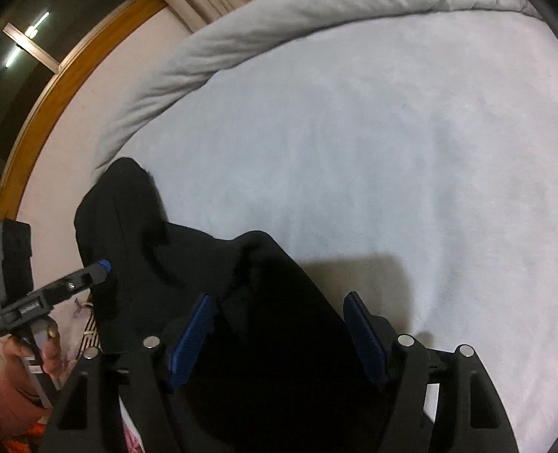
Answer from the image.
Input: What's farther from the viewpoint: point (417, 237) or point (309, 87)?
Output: point (309, 87)
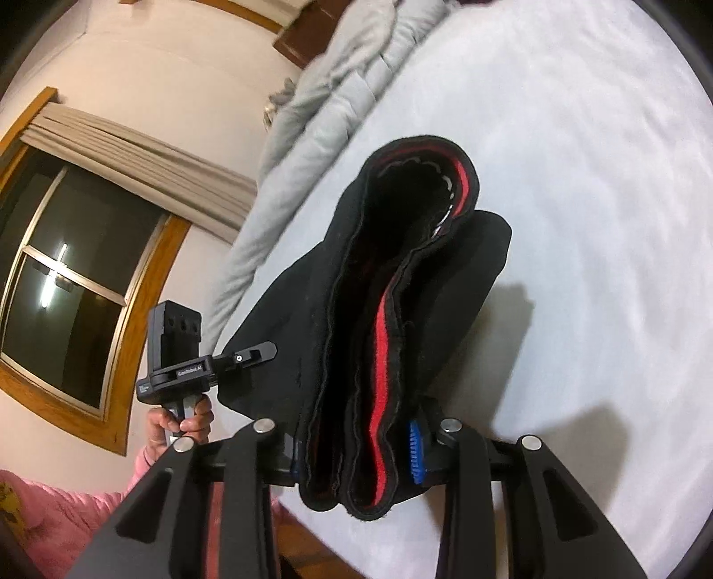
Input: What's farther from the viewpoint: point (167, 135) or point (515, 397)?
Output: point (167, 135)
